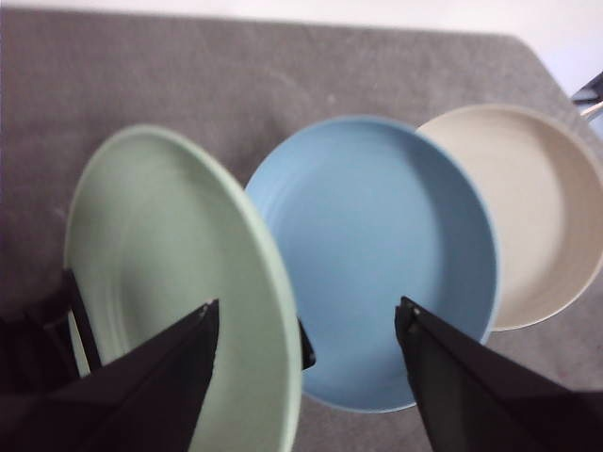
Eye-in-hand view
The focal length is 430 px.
For this image, determine the depth of the green plate at <160, 254>. Report lengths in inches.
9.5 in.
Calculate the distance from point <106, 72> to the green plate at <160, 254>. Report lengths in inches.
10.2 in.
What distance separates point <62, 41> from point <179, 152>? Report lengths in inches.
12.2 in.
Is it point <457, 335> or point <331, 408> that's closer to the camera?
Point <457, 335>.
Which object lies further away from the lens, point <179, 152> or point <541, 338>?
Point <541, 338>.
